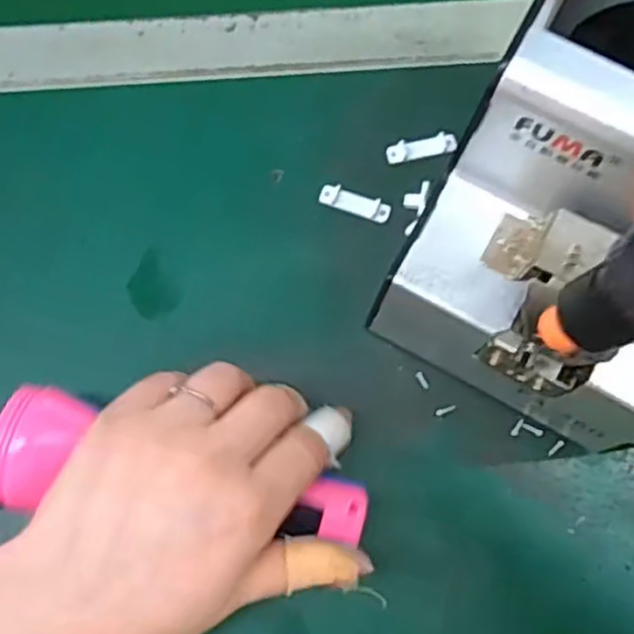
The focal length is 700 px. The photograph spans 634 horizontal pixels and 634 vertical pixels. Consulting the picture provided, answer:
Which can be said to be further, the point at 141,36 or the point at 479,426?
the point at 141,36

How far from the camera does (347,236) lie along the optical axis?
36.5cm

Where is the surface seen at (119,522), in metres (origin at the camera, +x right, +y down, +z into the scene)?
(-0.068, 0.070, 0.240)

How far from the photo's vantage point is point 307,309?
358mm

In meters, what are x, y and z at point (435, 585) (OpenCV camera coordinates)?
(0.053, 0.121, 0.325)

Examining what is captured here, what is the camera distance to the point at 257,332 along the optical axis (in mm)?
354

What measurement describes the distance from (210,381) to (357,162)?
0.158 metres

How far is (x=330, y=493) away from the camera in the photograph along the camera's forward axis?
0.971 feet

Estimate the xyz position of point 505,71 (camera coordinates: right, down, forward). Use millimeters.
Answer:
(61, -80, 230)

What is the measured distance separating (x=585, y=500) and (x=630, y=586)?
0.041 m

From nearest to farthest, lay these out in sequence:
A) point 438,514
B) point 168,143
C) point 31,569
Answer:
point 31,569, point 438,514, point 168,143

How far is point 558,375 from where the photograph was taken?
28.2cm

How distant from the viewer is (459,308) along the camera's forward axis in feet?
0.912

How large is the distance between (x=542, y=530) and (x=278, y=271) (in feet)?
0.584

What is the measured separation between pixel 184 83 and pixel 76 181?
0.081 m

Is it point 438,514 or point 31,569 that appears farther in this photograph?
point 438,514

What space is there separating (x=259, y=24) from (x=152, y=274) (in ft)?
0.515

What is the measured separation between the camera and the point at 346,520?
0.294 m

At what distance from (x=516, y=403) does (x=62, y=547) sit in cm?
21.6

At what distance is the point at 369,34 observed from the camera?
399 millimetres

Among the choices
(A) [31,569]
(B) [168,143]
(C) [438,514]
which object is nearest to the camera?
(A) [31,569]

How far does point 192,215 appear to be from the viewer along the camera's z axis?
0.364 metres

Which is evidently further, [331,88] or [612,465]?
[331,88]
